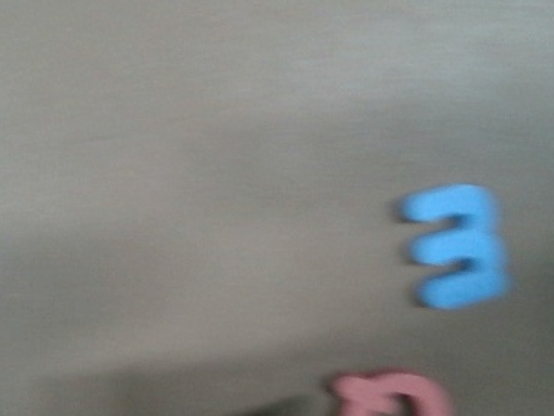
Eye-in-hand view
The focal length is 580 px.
Estimate the camera's range to the point at (x=340, y=299). Use a full sentence. -> The point at (x=340, y=299) is at a depth of 182 millimeters.
The red round letter at (x=395, y=413): more than 500 millimeters from the lens or not? -> No
Distance, the point at (x=236, y=3) to the red round letter at (x=395, y=413)? Use a full sentence. -> The direct distance between the point at (x=236, y=3) and the red round letter at (x=395, y=413) works out to 138 millimeters.
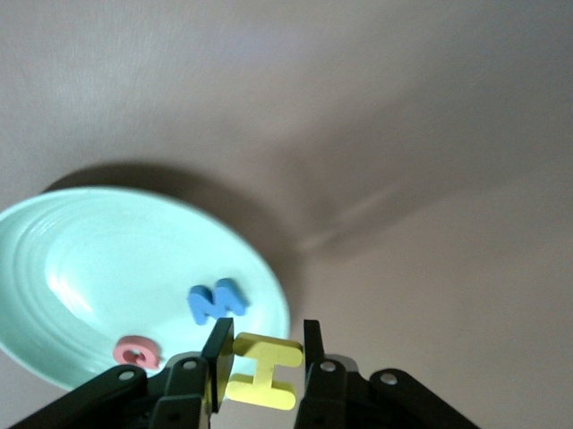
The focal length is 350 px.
Estimate the camera's range to the red letter at (x=136, y=350). Use a full sentence. -> The red letter at (x=136, y=350) is at a depth of 272 millimeters.
The mint green plate at (x=98, y=259): more than 400 millimeters from the lens or not? -> No
Distance, the point at (x=535, y=280) to the point at (x=280, y=121)? Use a full sentence. -> The direct distance between the point at (x=535, y=280) and the point at (x=280, y=121) works out to 219 millimeters.
